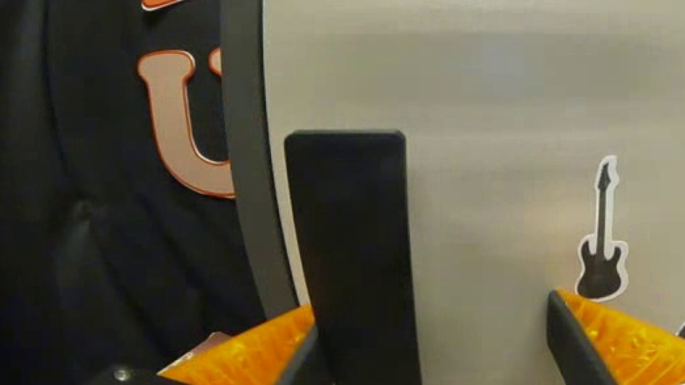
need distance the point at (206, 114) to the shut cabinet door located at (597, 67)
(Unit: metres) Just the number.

0.671

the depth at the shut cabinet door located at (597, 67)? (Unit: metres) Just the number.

0.113

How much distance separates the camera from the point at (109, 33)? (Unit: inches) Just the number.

28.3

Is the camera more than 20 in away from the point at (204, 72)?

Yes.

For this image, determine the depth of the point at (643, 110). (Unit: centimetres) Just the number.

11.3

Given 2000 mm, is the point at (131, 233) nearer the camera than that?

Yes.

